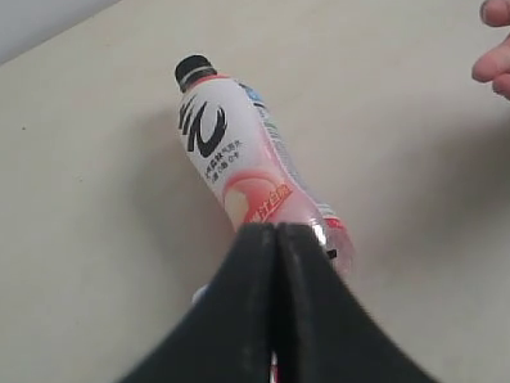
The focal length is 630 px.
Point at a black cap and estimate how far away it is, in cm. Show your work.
Position in the image: (194, 68)
Opposite edges: (177, 79), (208, 62)
Size in pixels = √((208 − 177)² + (79 − 62)²) = 35 px
Real size ≈ 2.9 cm
Depth = focal length × real size / size in pixels = 630 × 2.9 / 35 = 52.2 cm
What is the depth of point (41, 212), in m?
0.46
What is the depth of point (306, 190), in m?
0.40
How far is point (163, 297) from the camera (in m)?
0.42
